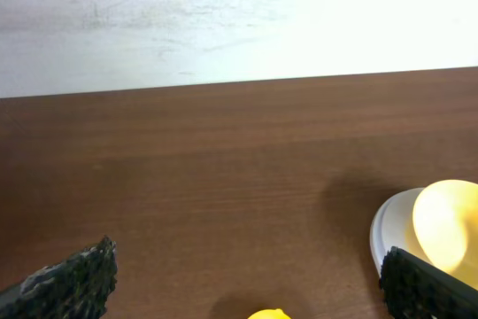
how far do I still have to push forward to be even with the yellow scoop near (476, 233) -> 17.8 cm
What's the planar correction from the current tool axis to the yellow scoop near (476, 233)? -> right 24.8 cm and down 14.0 cm
